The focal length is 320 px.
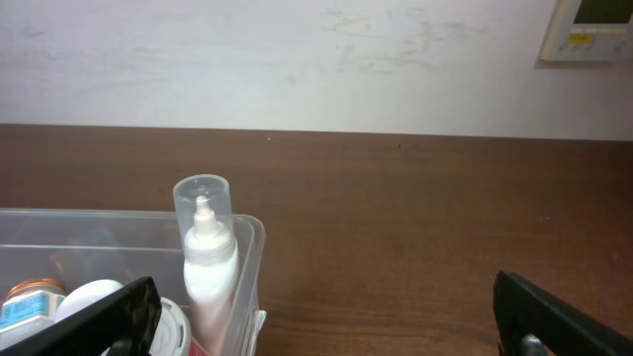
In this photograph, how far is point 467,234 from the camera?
1.211 ft

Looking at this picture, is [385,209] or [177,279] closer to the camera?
[177,279]

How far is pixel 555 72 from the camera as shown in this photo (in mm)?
550

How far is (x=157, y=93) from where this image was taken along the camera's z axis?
1.999ft

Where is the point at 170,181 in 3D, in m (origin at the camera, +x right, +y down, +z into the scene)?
(-0.208, 0.007, 0.466)

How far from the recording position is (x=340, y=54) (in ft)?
1.830

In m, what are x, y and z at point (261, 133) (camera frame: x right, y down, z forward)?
(-0.101, -0.085, 0.622)

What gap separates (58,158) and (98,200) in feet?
0.585

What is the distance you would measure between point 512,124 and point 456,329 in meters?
0.477

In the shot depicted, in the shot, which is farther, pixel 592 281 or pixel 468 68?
pixel 468 68

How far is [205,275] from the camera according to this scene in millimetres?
182

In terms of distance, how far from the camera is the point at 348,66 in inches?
22.34

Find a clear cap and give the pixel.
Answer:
(207,258)

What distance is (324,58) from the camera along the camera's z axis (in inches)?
22.17

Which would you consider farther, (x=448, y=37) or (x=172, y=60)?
(x=172, y=60)

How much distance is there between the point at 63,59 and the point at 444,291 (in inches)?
28.68

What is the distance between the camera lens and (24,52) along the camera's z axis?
0.587 m

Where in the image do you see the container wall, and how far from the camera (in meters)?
(250, 242), 0.208 meters

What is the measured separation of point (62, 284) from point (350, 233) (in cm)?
27.6
